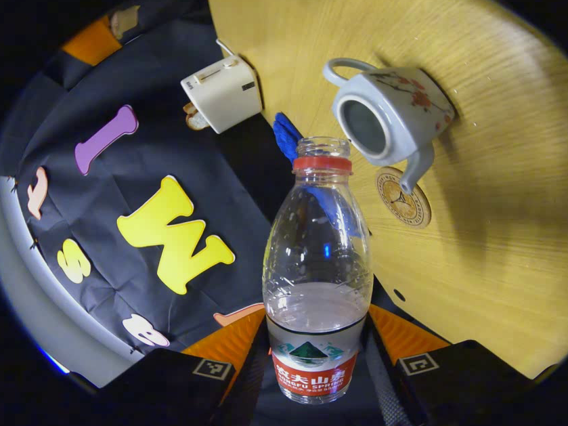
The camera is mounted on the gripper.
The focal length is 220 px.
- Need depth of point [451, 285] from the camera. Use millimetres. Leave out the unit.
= 253
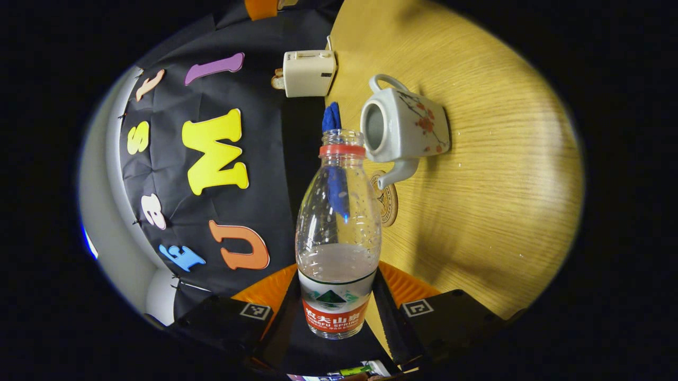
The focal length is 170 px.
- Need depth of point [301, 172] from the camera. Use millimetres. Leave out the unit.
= 595
